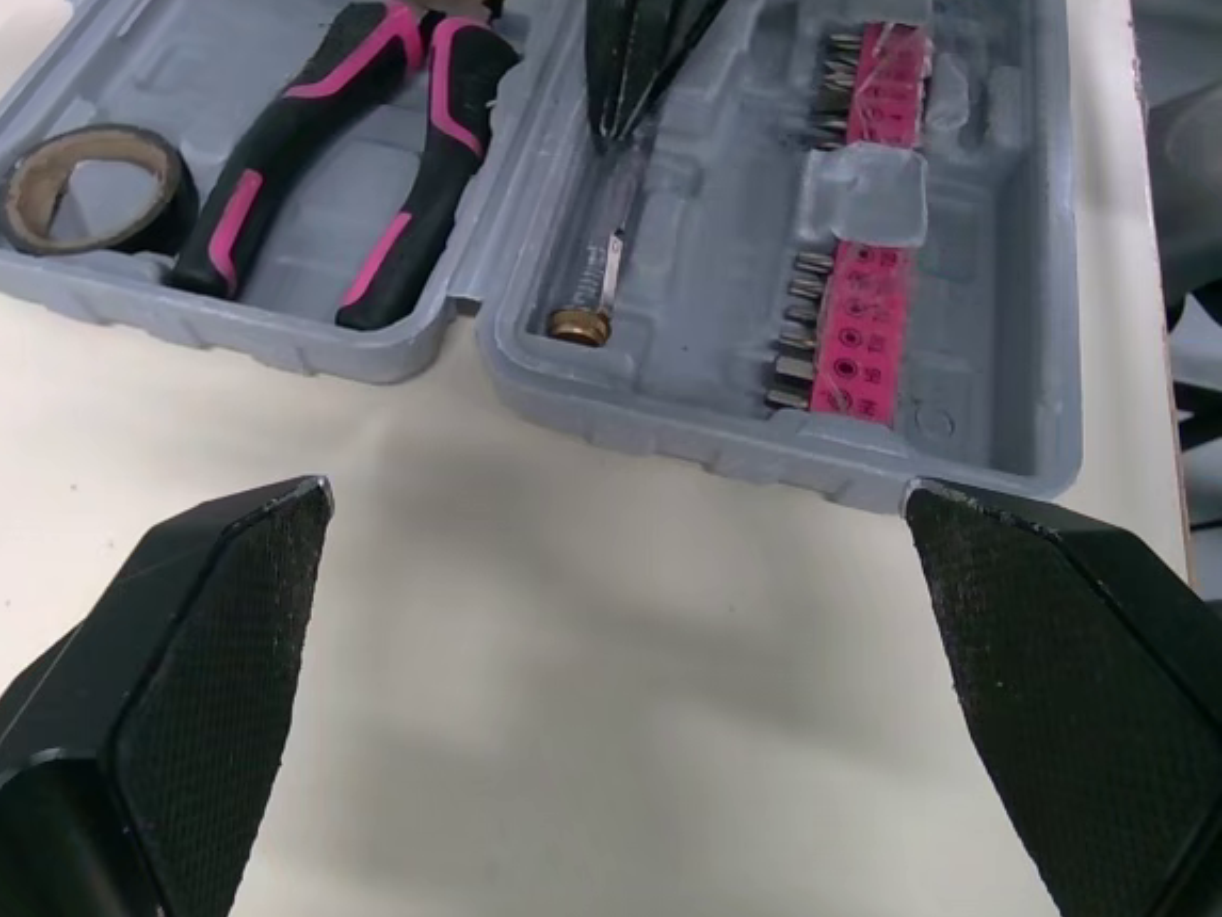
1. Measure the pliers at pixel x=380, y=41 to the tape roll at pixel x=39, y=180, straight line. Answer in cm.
8.9 centimetres
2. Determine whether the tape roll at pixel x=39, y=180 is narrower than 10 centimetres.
yes
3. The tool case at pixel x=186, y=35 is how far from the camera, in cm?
23.0 centimetres
